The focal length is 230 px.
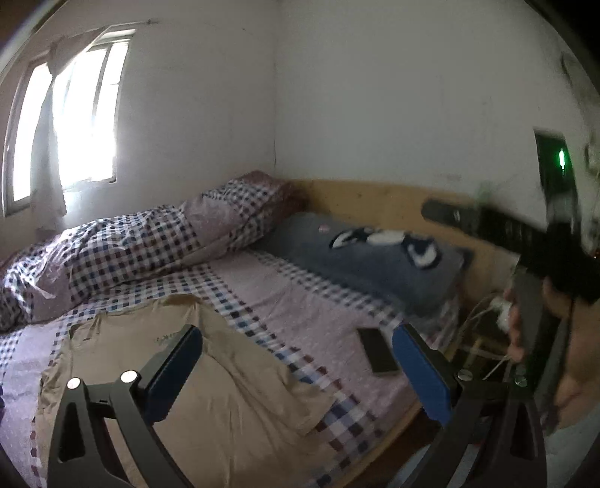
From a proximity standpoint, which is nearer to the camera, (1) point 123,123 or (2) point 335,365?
(2) point 335,365

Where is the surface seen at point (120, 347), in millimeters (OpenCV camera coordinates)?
(-457, 226, 442)

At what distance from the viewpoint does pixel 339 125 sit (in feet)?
3.672

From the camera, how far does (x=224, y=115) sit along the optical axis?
1312 millimetres

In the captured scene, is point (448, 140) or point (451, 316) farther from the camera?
point (448, 140)

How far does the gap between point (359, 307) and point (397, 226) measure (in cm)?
48.2

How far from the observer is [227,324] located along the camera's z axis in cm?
61.1

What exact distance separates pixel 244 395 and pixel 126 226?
949mm

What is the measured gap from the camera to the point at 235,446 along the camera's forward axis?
0.258m

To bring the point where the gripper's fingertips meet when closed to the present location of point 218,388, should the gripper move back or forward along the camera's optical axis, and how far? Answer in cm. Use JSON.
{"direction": "forward", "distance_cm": 24.1}

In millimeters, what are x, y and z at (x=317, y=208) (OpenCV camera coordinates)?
(128, -307, 1333)

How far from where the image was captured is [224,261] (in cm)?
109.0

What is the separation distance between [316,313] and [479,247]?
0.654m

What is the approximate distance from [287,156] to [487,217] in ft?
5.057

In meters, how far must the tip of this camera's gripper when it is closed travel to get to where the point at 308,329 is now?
0.479

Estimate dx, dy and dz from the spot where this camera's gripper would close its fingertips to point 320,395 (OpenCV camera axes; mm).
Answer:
(45, 210, 239)

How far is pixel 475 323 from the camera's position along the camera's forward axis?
1.780 feet

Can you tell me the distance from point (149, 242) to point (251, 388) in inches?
30.74

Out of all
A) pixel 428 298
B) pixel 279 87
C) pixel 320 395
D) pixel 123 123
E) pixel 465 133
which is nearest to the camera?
pixel 320 395

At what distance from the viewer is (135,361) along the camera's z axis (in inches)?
16.03

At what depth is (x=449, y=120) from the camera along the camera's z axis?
0.660m

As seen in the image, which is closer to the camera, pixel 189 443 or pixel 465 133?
pixel 189 443

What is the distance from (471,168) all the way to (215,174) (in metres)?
1.453

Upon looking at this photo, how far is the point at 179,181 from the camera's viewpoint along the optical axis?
4.172ft

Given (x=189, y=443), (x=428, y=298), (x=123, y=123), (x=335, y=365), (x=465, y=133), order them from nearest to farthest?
(x=189, y=443), (x=335, y=365), (x=428, y=298), (x=465, y=133), (x=123, y=123)

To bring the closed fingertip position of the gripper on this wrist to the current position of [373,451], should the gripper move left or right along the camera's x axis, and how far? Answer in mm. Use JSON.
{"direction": "right", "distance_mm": 149}

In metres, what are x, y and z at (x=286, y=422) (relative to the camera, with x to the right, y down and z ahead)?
(-0.015, 0.265, 0.312)
